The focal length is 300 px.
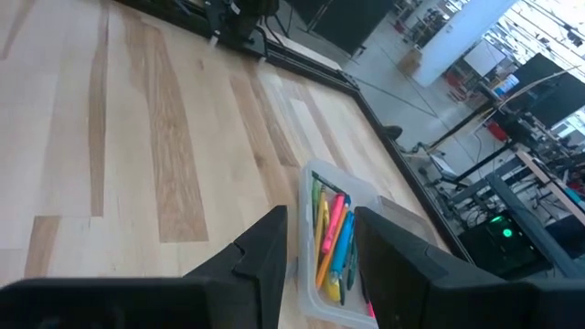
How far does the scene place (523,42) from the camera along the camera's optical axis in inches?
153.70

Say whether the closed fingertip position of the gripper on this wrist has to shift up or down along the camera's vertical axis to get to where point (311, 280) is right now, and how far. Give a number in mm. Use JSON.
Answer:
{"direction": "down", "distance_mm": 94}

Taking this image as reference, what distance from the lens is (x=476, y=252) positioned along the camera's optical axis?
8.727 ft

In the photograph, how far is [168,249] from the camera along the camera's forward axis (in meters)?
0.262

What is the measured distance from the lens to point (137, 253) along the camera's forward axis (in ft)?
0.802

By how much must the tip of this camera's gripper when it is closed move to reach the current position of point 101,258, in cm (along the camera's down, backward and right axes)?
(5.3, -11.8, -15.9)

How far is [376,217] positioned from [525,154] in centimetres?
324.6

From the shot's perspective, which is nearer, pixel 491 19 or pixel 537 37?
pixel 537 37

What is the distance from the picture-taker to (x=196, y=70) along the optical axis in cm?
46.0

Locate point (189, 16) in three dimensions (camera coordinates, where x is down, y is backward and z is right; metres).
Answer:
(-0.260, -0.513, -0.181)

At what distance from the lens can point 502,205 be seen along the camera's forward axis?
106.74 inches

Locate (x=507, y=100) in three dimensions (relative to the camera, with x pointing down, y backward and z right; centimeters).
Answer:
(-63.9, -283.7, 207.2)

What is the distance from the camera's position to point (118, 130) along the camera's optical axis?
1.017 ft

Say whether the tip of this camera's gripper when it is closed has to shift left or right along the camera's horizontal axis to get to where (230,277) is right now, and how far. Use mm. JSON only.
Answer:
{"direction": "left", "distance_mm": 23}

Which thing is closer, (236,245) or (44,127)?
(236,245)

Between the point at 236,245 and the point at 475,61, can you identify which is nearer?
the point at 236,245

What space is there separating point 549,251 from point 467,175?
3.801ft

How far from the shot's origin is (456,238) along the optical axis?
1.949 ft

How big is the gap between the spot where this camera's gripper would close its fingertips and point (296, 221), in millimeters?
276

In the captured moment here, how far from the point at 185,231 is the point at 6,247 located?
12.3cm

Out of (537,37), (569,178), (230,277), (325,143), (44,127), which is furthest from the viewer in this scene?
(537,37)

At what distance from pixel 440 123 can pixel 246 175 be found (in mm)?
4718

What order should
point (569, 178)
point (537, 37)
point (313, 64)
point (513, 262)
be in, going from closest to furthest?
point (313, 64) → point (513, 262) → point (569, 178) → point (537, 37)

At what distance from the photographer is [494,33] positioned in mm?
4171

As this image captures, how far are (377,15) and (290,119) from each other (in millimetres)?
4391

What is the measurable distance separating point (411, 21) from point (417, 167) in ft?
9.682

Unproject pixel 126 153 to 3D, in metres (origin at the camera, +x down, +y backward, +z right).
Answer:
(-0.013, -0.298, -0.169)
